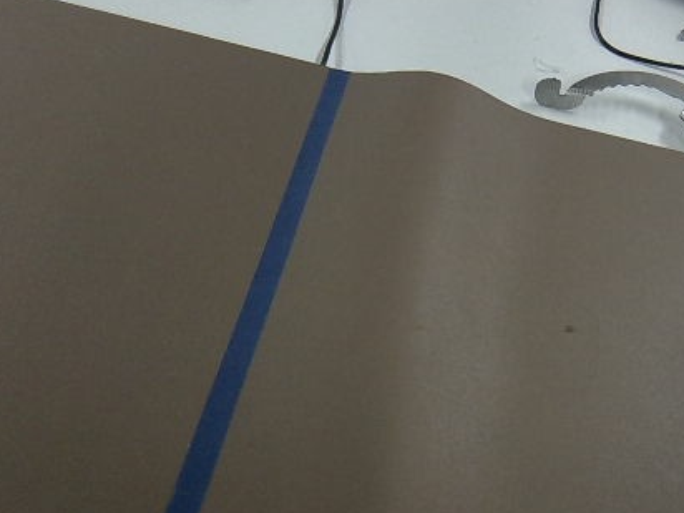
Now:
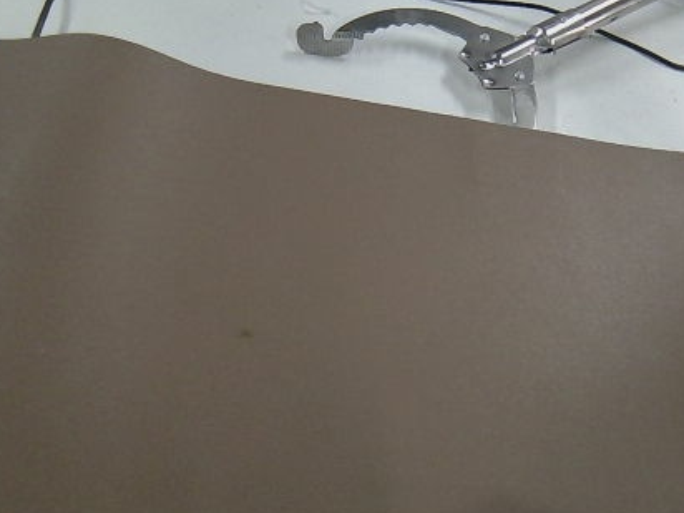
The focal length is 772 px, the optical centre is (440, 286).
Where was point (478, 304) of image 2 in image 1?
out of view
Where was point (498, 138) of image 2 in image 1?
out of view
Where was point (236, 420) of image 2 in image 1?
[570, 399]
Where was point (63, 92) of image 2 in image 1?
[407, 118]
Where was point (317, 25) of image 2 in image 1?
[556, 81]
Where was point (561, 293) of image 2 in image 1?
out of view
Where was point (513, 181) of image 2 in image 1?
out of view
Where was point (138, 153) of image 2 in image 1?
[469, 172]
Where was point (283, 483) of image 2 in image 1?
[614, 456]
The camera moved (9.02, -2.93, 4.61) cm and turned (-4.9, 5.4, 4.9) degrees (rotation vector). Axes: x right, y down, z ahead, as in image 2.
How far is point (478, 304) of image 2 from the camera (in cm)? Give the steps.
Match in image 1: out of view, so can't triangulate
Estimated depth ≈ 29.3 cm
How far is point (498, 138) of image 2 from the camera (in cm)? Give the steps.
Match in image 1: out of view, so can't triangulate
Estimated depth ≈ 33.7 cm
